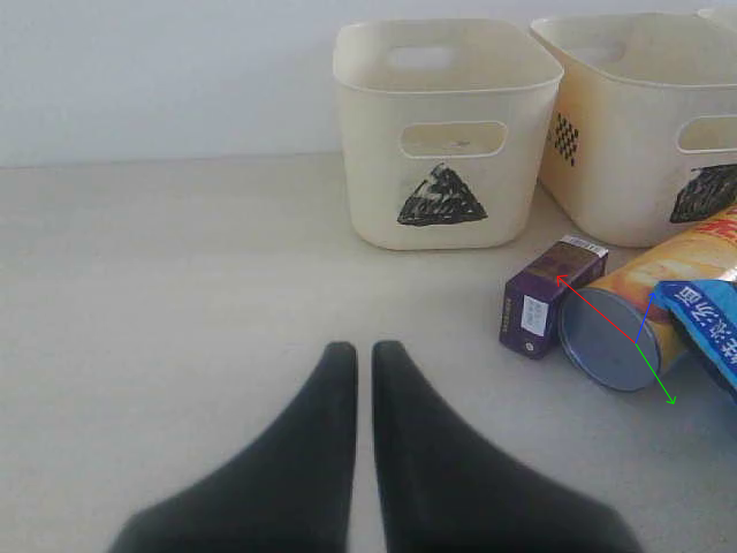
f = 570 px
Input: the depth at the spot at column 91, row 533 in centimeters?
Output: Roughly 28.8 cm.
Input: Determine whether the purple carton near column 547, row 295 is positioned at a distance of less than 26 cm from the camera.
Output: Nope
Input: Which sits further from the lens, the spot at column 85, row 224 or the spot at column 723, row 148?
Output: I'd go with the spot at column 85, row 224.
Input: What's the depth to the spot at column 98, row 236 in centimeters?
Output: Looks like 52.9 cm.
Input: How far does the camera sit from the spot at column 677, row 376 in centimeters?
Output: 36.8 cm or so.
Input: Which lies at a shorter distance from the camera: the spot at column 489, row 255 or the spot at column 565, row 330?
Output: The spot at column 565, row 330, I think.
